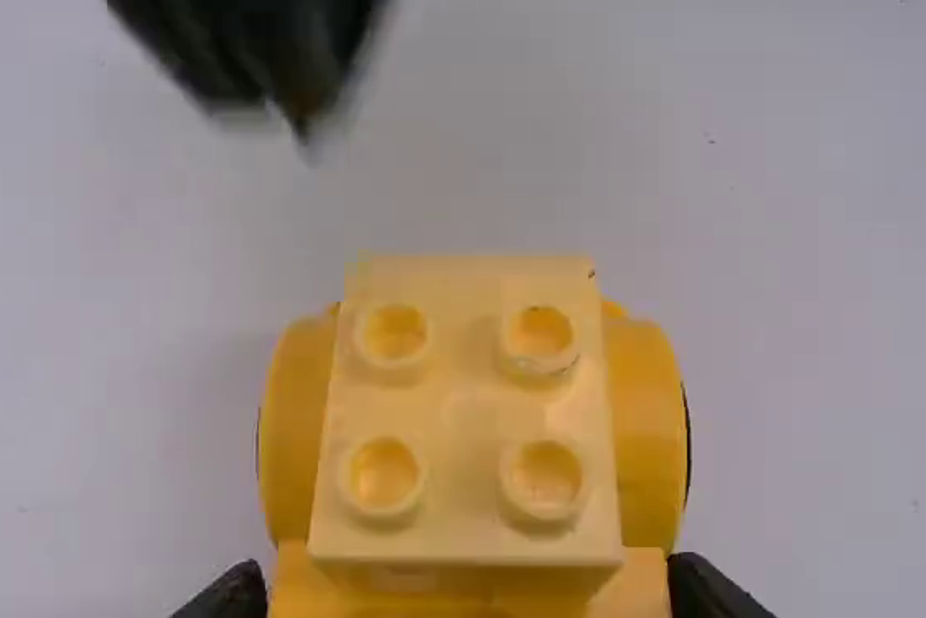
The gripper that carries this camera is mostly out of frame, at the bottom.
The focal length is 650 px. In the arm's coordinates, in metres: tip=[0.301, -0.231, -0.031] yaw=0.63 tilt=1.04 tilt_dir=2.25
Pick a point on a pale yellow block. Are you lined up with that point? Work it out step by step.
Pale yellow block: at (467, 511)
Where the gripper would land, going straight down: (467, 594)
Gap right in the image ≈ 0.002 m
Gap up in the image ≈ 0.001 m
Image right, in the arm's axes = (cos(yaw), sin(yaw)) = (cos(0.63), sin(0.63)) = (0.808, 0.589)
Image up, in the arm's axes = (-sin(yaw), cos(yaw)) = (-0.589, 0.808)
Move = gap right × image right + gap up × image up = 0.002 × (0.808, 0.589) + 0.001 × (-0.589, 0.808) = (0.001, 0.002) m
Goal = tip + move = (0.301, -0.231) + (0.001, 0.002) = (0.302, -0.229) m
Distance to move = √(0.001² + 0.002²) = 0.002 m
Lined up (within 0.02 m)? 0.002 < 0.02, so yes
